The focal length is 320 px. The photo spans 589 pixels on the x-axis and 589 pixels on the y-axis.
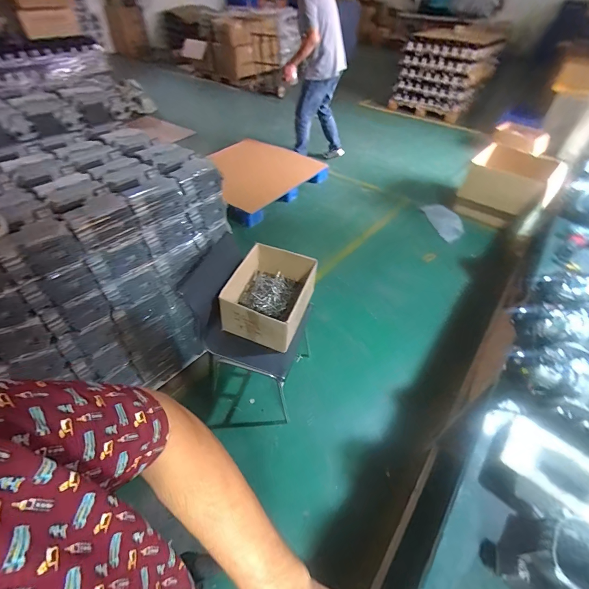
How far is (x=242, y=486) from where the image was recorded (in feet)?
1.154

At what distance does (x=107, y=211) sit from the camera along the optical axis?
0.970 meters

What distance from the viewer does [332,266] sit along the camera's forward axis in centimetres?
240.9

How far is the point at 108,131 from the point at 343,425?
176.8 cm

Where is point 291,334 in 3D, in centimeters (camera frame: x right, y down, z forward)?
(-1.3, 15.3, 122.1)

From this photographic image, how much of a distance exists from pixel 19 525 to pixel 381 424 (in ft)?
5.364

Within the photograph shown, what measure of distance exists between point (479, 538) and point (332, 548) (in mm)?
718

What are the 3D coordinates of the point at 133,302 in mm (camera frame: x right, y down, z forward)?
(-605, 28, 1187)

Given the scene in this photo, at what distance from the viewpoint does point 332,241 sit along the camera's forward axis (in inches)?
99.34

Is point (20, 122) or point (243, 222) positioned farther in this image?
point (243, 222)

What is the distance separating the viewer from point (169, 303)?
129.8 cm

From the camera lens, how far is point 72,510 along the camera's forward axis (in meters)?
0.207

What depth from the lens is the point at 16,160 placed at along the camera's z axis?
116.0 centimetres

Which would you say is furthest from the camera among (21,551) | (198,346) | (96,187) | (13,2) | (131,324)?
(13,2)

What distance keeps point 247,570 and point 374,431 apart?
4.592 ft

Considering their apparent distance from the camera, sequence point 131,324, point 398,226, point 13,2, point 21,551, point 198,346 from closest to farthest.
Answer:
point 21,551 < point 131,324 < point 198,346 < point 13,2 < point 398,226

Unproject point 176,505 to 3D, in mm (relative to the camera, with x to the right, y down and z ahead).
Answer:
(-121, 217, 325)

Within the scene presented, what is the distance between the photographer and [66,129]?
1311 millimetres

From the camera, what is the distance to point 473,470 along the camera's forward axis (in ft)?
2.482

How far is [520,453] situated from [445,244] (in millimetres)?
2014

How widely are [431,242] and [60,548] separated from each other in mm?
2663

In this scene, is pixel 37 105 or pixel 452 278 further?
pixel 452 278

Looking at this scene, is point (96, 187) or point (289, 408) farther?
point (289, 408)
